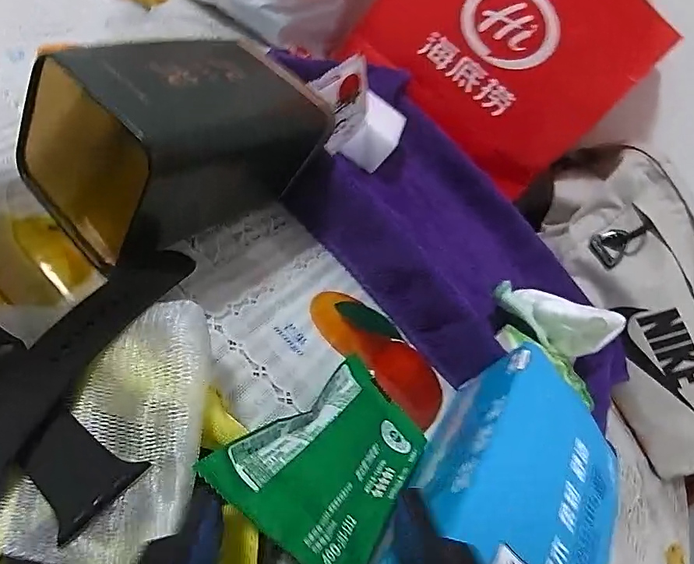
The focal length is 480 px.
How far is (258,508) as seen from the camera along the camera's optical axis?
0.113m

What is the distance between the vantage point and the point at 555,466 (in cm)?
16.1

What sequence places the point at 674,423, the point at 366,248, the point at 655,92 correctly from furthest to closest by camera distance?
the point at 655,92 > the point at 674,423 > the point at 366,248

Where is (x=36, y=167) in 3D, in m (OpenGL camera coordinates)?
(-0.126, 0.054, -0.167)

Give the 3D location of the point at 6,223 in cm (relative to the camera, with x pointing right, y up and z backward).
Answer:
(-13.2, 3.0, -15.5)

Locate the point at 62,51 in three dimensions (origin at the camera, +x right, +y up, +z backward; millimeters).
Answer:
(-102, 94, -144)

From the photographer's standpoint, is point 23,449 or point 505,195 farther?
point 505,195

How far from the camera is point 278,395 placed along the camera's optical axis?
18.3 centimetres

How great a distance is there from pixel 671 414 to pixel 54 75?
0.516 metres

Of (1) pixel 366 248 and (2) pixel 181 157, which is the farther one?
(1) pixel 366 248

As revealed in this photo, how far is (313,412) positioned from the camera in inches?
6.59

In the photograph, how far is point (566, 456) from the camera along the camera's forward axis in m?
0.169

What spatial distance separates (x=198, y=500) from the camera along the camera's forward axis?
0.099 meters

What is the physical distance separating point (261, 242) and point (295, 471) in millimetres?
126

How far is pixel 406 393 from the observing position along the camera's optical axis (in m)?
0.228

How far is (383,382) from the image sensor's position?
22.2cm

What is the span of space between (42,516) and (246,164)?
147 mm

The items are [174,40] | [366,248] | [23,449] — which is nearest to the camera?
[23,449]

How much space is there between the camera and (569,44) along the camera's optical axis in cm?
35.4

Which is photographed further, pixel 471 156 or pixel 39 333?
pixel 471 156

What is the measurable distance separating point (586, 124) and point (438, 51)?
5.80 inches

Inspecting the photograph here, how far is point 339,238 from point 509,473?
151mm

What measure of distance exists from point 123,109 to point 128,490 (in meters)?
0.117
